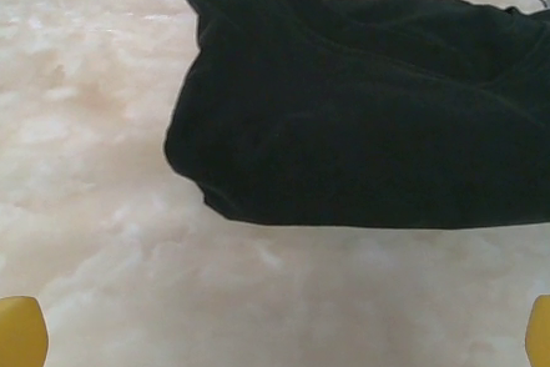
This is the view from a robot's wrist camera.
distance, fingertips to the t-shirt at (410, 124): 15 cm.
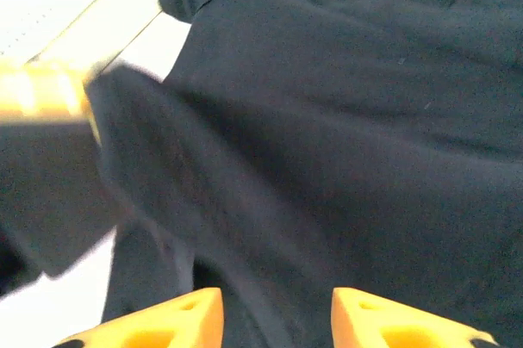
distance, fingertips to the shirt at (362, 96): 31 cm.
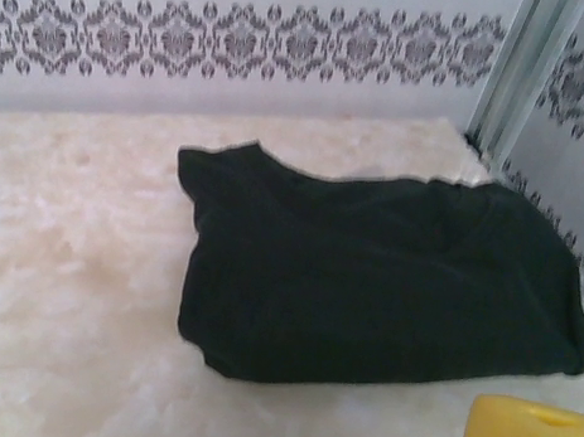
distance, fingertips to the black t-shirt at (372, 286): 20 cm.
